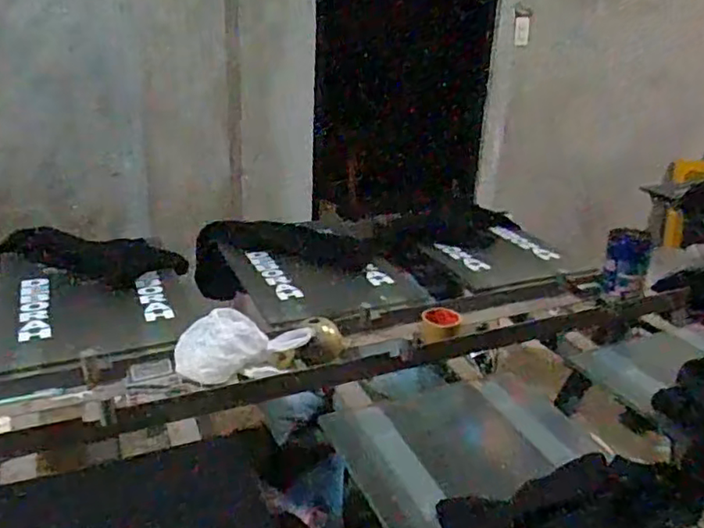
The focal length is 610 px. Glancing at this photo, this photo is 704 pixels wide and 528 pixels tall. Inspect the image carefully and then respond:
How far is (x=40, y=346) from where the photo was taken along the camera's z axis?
4.120ft

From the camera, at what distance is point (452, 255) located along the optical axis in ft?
5.657

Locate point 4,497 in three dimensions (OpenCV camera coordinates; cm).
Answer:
(-53.2, 35.8, 93.3)

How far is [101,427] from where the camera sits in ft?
3.344

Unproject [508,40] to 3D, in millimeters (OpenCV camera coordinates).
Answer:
(542, -776, 2117)

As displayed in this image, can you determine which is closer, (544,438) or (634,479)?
(634,479)

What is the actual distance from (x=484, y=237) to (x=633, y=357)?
22.17 inches

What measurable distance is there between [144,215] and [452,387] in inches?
61.91

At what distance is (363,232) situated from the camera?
65.75 inches

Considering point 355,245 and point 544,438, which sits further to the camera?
point 355,245

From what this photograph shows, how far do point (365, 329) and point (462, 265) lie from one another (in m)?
0.480

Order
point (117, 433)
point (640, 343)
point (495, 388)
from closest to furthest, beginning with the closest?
point (117, 433) → point (495, 388) → point (640, 343)

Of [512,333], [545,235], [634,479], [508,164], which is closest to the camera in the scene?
[634,479]

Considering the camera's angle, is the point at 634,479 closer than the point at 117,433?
Yes

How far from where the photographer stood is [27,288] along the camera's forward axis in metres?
1.460

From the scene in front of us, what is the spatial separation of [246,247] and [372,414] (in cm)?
84.0

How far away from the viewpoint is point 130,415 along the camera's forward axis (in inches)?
40.63

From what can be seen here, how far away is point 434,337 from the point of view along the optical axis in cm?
130.6

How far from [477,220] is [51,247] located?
45.86 inches

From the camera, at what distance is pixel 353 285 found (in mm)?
1634

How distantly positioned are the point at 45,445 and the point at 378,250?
0.935 m

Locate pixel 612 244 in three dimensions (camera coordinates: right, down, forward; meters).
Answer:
(0.644, -0.047, 1.509)

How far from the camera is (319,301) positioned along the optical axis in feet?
5.463
